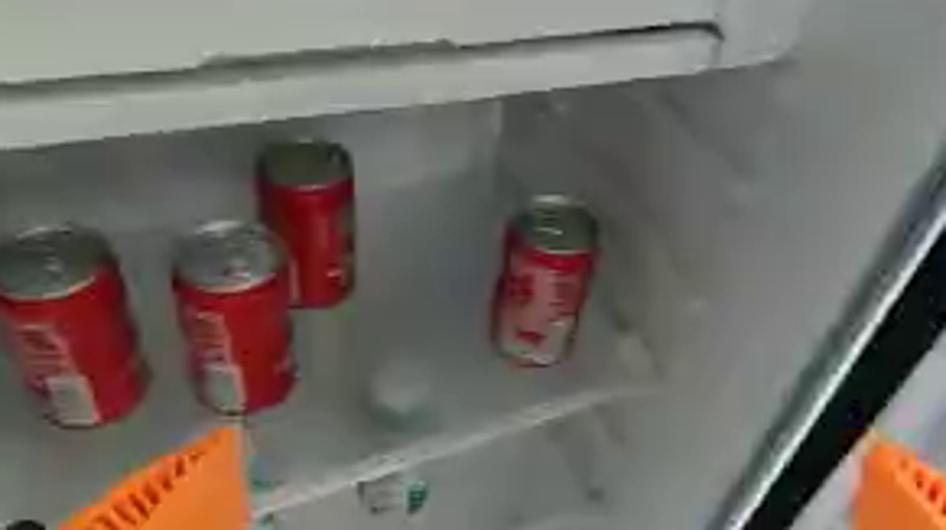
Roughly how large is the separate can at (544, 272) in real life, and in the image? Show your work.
Actual size ~ 10.8 cm
Opposite edges: (522, 361), (563, 197)
Size in pixels = sqrt((563 - 522)**2 + (361 - 197)**2) = 169 px
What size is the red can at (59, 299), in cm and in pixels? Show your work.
Actual size ~ 11.0 cm
Opposite edges: (36, 228), (100, 422)
Size in pixels = sqrt((100 - 36)**2 + (422 - 228)**2) = 204 px
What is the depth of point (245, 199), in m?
0.57
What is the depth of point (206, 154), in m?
0.54
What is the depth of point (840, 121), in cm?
35.2
